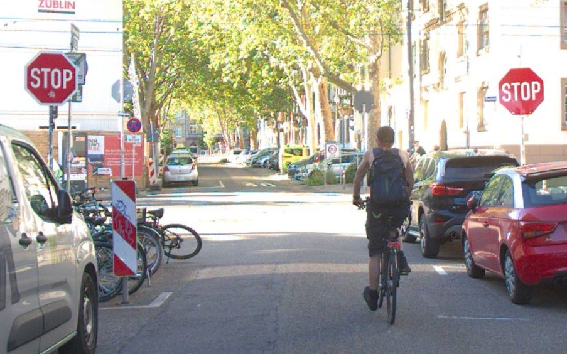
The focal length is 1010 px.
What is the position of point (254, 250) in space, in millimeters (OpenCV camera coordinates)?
(-465, 1156, 16753)

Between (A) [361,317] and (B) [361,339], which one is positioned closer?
(B) [361,339]

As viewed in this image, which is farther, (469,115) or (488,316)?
(469,115)

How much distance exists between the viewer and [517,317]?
32.4 feet

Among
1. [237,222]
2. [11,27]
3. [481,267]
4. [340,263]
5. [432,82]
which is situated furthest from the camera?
[432,82]

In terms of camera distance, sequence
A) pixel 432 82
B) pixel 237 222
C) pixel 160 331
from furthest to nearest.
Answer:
pixel 432 82 > pixel 237 222 > pixel 160 331

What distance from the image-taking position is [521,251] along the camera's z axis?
35.1ft

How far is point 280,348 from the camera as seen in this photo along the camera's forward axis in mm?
8001

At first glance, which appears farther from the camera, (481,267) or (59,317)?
(481,267)

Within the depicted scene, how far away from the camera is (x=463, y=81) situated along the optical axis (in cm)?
4675

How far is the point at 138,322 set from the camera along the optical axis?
994 cm

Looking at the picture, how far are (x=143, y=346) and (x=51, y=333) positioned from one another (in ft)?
6.29

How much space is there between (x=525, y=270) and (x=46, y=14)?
3858 cm

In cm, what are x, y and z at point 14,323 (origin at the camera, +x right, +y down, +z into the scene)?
(-153, 79, 590)

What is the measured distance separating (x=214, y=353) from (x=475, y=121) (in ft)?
125

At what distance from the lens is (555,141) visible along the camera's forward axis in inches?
1621

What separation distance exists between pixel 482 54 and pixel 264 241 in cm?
2723

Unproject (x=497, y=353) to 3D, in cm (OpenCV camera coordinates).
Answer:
(169, 133, 795)

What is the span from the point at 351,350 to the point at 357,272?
5.59m

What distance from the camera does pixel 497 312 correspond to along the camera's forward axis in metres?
10.1

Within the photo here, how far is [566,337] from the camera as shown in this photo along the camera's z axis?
8.71 m

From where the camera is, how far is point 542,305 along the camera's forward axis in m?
10.7

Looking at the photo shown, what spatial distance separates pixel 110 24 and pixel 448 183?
1341 inches
